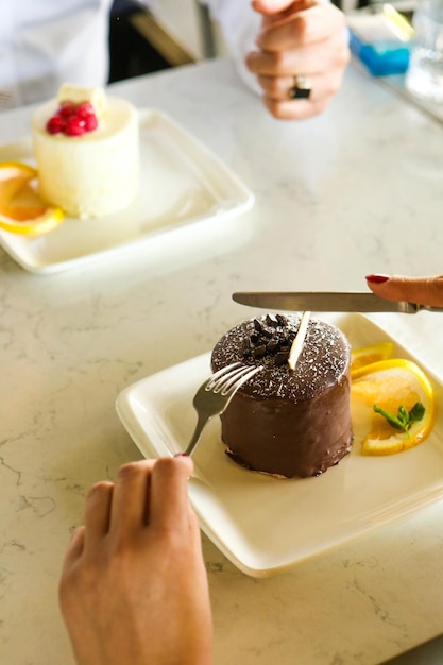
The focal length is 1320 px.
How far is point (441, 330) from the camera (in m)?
0.805
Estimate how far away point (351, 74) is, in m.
1.071
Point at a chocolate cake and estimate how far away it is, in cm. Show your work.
Position in the image: (288, 397)
Edges: (277, 314), (299, 476)
Size in the image = sqrt((299 - 277)**2 + (476 - 314)**2) = 163 px
True size ~ 8.6 cm
Depth = focal length * true size / size in the image = 1320 * 8.6 / 163 = 69.6 cm
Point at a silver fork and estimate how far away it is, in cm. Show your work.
Position in the image: (218, 395)
Edges: (185, 454), (241, 363)
Size in the image = sqrt((241 - 185)**2 + (454 - 363)**2) = 107 px
True size ~ 5.6 cm
Depth = focal length * true size / size in the image = 1320 * 5.6 / 107 = 69.1 cm
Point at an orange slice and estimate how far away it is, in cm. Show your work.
Position in the image: (390, 398)
Edges: (385, 454), (395, 359)
Size in the image = sqrt((395 - 385)**2 + (454 - 359)**2) = 96 px
True size ~ 5.3 cm
Depth = focal length * true size / size in the image = 1320 * 5.3 / 96 = 72.9 cm
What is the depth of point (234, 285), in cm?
85.2
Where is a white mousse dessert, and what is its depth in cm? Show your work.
Position in the image: (87, 152)
Edges: (75, 86), (98, 216)
Size in the image = sqrt((98 - 75)**2 + (216 - 86)**2) = 132 px
True size ~ 8.9 cm
Depth = focal length * true size / size in the image = 1320 * 8.9 / 132 = 89.0 cm
